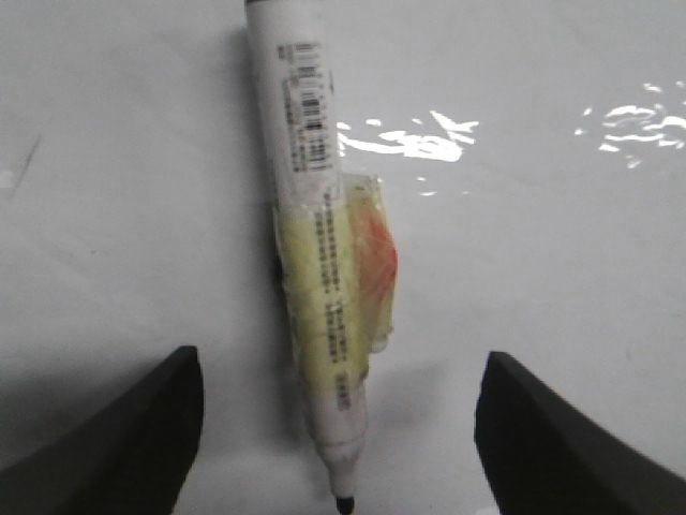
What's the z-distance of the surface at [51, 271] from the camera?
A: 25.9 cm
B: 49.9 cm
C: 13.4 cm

C

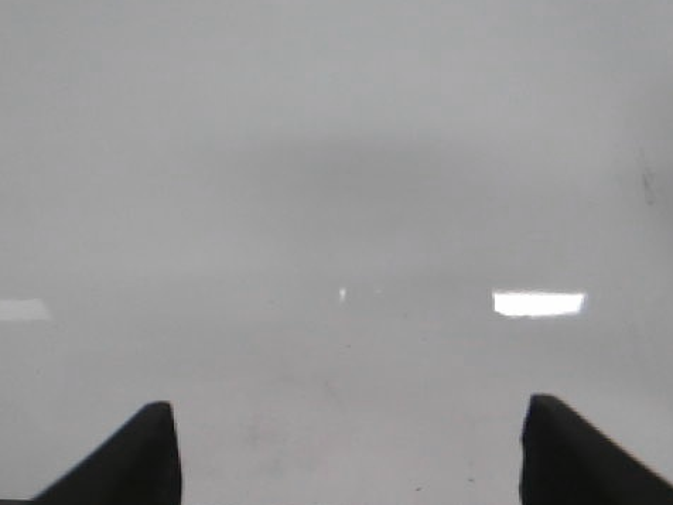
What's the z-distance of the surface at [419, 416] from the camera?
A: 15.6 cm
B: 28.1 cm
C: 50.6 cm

B

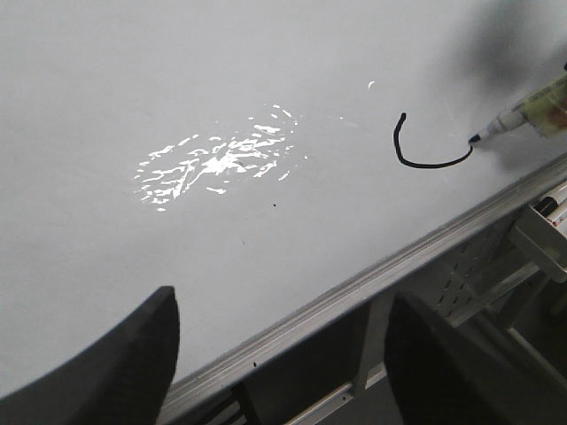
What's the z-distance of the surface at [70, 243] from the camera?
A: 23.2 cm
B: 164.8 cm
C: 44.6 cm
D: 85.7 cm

A

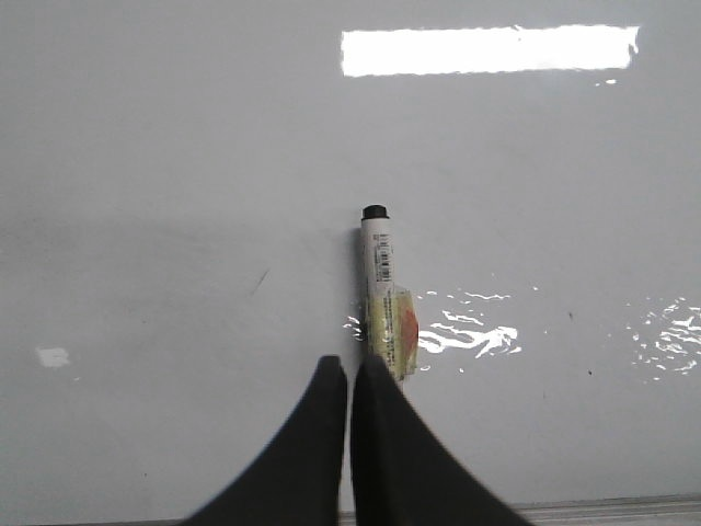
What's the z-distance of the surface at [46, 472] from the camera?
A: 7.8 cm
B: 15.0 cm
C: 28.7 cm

C

